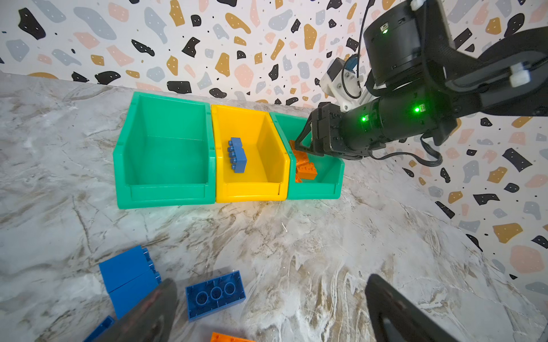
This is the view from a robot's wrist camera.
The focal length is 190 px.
Input: Looking at the image, is the yellow bin @ 252,193 situated on the gripper's left or right?
Output: left
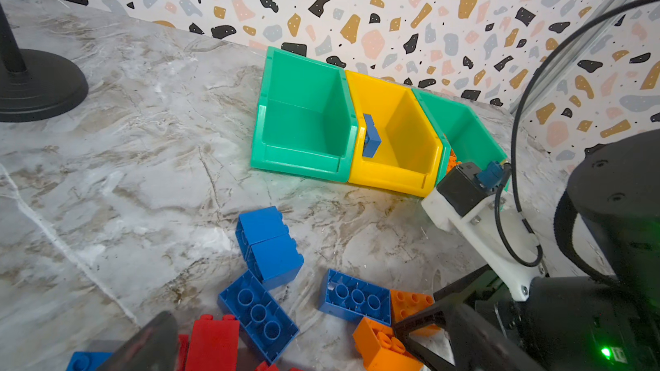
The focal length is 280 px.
Input: Looking at the image, is the red legos @ 211,354 situated on the gripper's left or right?
Output: left
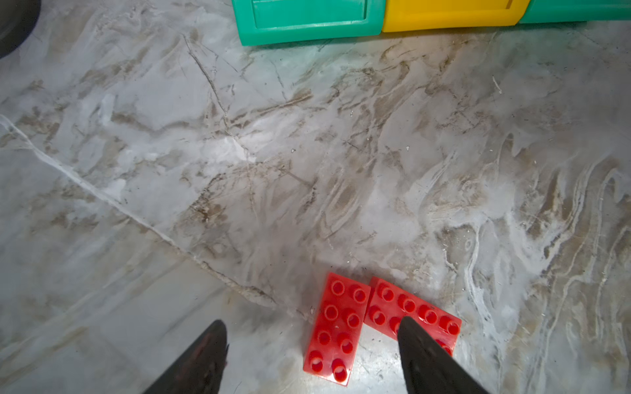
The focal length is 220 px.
Input: Looking at the image, is the long red brick @ 336,329 situated on the gripper's left or right?
Output: right
